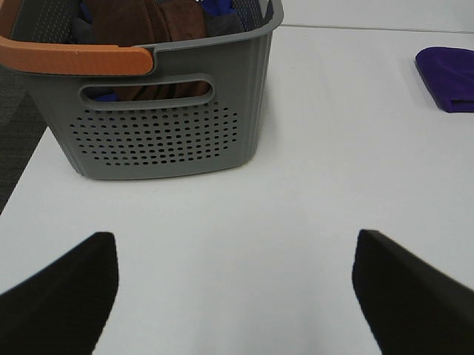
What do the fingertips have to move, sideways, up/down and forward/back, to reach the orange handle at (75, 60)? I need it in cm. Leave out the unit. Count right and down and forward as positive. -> (-12.5, -4.4, +20.3)
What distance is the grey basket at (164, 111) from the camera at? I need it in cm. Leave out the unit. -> 35.3
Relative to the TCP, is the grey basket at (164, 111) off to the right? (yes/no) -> No
